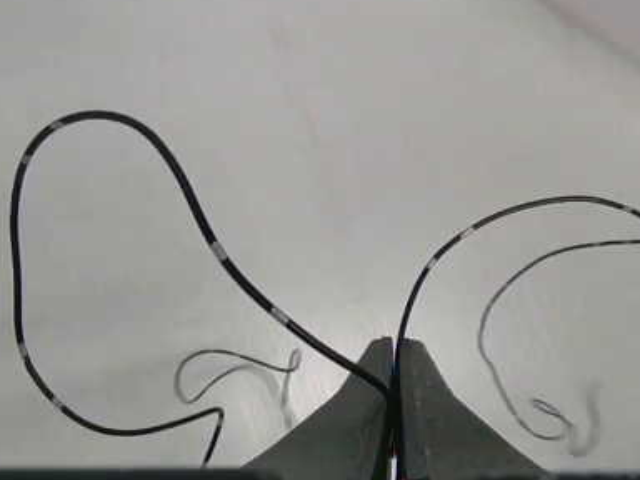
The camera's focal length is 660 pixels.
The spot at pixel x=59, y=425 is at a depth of 345 millimetres.
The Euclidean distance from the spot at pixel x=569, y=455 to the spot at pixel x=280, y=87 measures 295 millimetres.
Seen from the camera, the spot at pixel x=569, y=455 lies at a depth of 399 millimetres.
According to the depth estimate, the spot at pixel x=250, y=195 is 391 millimetres from the camera.
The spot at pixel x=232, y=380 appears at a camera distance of 367 millimetres.
